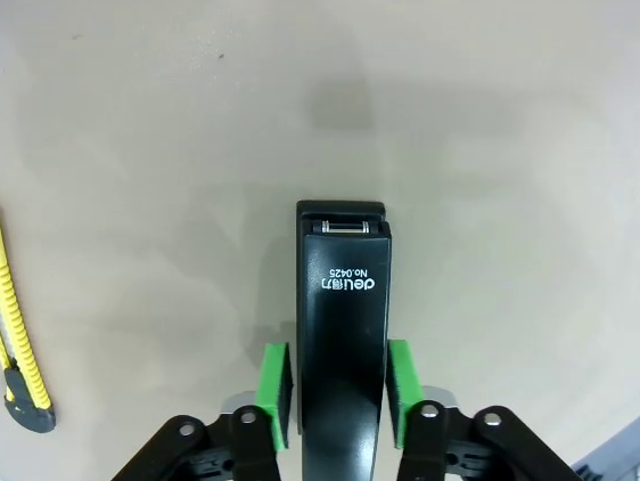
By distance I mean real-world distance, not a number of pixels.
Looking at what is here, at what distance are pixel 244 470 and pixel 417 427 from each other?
0.04m

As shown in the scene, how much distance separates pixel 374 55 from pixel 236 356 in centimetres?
13.5

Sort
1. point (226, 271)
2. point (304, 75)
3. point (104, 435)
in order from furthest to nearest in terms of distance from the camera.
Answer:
point (104, 435) → point (226, 271) → point (304, 75)

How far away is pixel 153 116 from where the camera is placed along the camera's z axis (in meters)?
0.14

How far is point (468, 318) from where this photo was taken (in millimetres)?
171

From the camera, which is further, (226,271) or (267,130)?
(226,271)

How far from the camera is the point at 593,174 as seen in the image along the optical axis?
0.480 feet

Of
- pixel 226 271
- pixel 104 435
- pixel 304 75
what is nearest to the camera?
pixel 304 75

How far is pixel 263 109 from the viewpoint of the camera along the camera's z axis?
5.40 inches

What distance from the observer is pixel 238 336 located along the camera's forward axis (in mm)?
172

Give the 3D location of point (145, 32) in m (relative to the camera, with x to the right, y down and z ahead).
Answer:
(-0.062, -0.074, 0.124)

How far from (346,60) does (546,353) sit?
166 mm

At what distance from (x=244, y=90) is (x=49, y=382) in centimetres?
18.6

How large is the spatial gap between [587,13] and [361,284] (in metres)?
0.14

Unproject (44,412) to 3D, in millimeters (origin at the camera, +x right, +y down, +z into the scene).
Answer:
(-158, 96, 183)

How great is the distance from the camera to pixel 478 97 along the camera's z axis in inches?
5.34

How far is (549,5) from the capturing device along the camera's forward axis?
0.12 meters

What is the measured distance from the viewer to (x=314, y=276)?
12.3 centimetres

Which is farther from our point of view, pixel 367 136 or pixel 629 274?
pixel 629 274

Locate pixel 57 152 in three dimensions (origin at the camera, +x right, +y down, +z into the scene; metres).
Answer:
(-0.105, -0.036, 0.139)

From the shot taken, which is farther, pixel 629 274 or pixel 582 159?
pixel 629 274

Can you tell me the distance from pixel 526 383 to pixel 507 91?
14.7cm

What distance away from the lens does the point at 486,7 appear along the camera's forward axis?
12.3 cm
